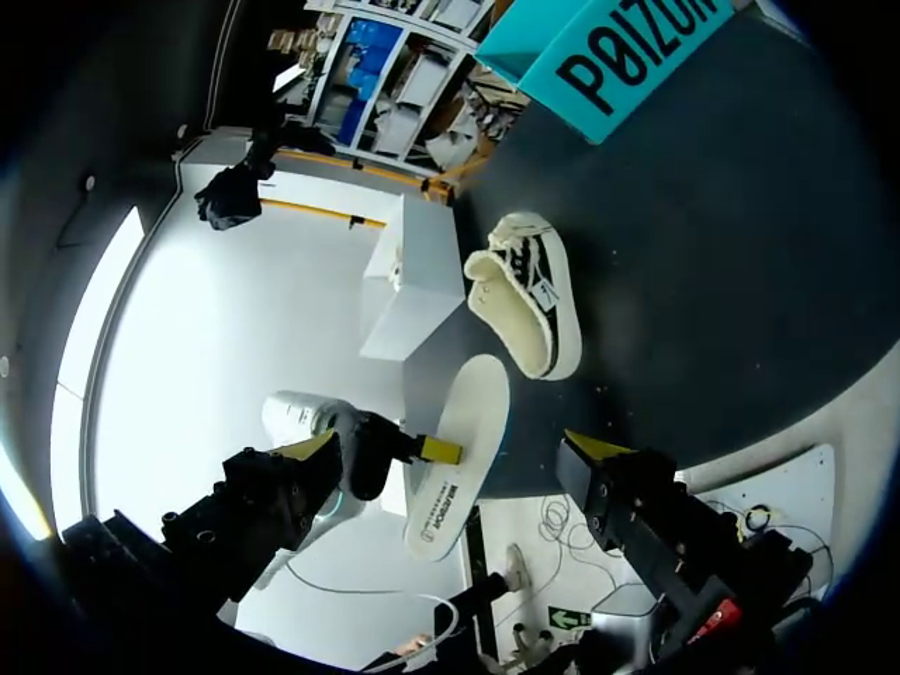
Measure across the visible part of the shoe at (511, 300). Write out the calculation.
Actual size ≈ 13.4 cm
Edge pixels: (470, 308), (571, 290)
Size in pixels = sqrt((571 - 470)^2 + (308 - 290)^2) = 103 px
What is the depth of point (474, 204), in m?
0.634
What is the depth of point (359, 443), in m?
0.324
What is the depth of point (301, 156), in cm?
166.2
